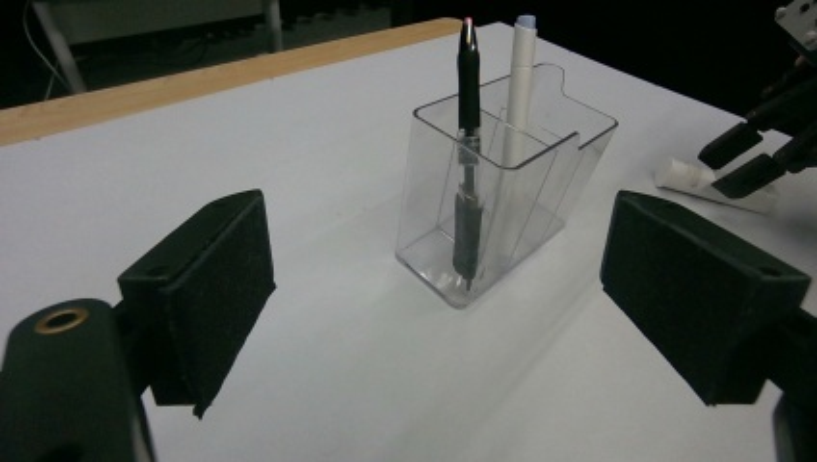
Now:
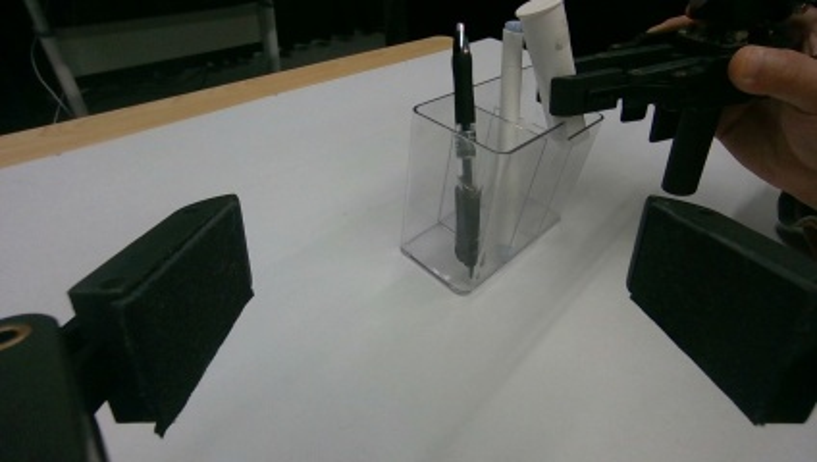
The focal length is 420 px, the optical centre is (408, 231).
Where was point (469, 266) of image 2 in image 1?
[467, 279]
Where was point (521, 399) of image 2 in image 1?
[516, 425]
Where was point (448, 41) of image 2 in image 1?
[456, 24]
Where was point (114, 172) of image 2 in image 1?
[97, 159]
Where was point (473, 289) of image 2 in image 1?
[470, 303]
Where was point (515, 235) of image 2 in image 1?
[517, 246]
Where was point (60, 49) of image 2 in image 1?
[54, 14]
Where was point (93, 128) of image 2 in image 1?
[78, 108]
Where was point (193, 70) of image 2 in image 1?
[193, 41]
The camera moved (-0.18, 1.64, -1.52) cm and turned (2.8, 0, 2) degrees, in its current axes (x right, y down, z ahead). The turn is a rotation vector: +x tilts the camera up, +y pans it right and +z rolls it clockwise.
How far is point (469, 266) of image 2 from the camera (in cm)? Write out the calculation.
In image 1: (467, 279)
Lens distortion: small
Corrected for the turn = (467, 279) rotated by (-2.8, 0, -2) degrees = (469, 298)
Disparity in y = 298 - 266 = 32 px
Pixels from centre = 298 - 231 = 67 px
Depth = (focal length · move down - pixels from centre · move ahead) / disparity = (420 · 1.64 - 67 · (-1.52)) / 32 = (688.8 - (-101.84)) / 32 = 790.64 / 32 = 24.7 cm
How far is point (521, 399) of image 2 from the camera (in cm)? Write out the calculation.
In image 1: (516, 425)
Lens distortion: small
Corrected for the turn = (516, 425) rotated by (-2.8, 0, -2) degrees = (526, 446)
Disparity in y = 446 - 399 = 47 px
Pixels from centre = 446 - 231 = 215 px
Depth = (focal length · move down - pixels from centre · move ahead) / disparity = (420 · 1.64 - 215 · (-1.52)) / 47 = (688.8 - (-326.8)) / 47 = 1015.6 / 47 = 21.6 cm
